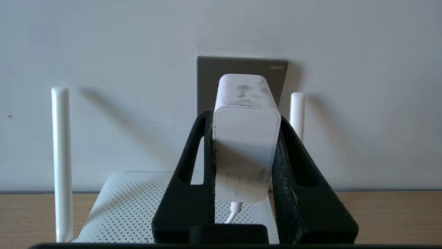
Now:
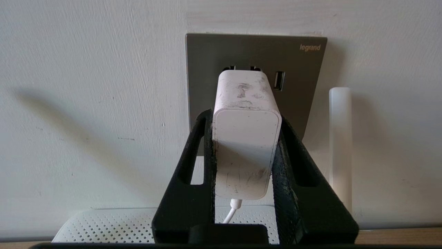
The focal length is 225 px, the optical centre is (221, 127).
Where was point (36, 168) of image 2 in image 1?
[88, 141]
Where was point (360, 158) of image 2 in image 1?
[316, 140]
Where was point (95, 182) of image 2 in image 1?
[128, 151]
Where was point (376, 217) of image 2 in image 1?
[330, 182]
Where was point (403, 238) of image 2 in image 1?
[348, 197]
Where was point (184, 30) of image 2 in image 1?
[196, 54]
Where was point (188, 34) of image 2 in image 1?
[198, 57]
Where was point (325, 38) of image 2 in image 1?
[287, 61]
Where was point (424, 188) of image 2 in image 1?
[363, 162]
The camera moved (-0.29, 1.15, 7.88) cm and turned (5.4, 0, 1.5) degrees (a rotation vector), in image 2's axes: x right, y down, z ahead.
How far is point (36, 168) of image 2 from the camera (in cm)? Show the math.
Same point in image 1: (88, 141)
Lens distortion: small
With the camera's turn undone = (88, 141) rotated by (-5.4, 0, -1.5) degrees = (87, 166)
Parallax in x = 87 − 36 = 51 px
Pixels from centre = 87 − 221 = -134 px
Depth = (focal length × move right − pixels from centre × move ahead) / parallax = (225 × (-0.29) − (-134) × 7.88) / 51 = (-65.25 − (-1055.92)) / 51 = 990.67 / 51 = 19.4 cm
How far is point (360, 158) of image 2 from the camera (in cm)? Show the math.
Same point in image 1: (316, 140)
Lens distortion: small
With the camera's turn undone = (316, 140) rotated by (-5.4, 0, -1.5) degrees = (317, 159)
Parallax in x = 317 − 360 = -43 px
Pixels from centre = 317 − 221 = 96 px
Depth = (focal length × move right − pixels from centre × move ahead) / parallax = (225 × (-0.29) − 96 × 7.88) / (-43) = (-65.25 − 756.48) / (-43) = -821.73 / (-43) = 19.1 cm
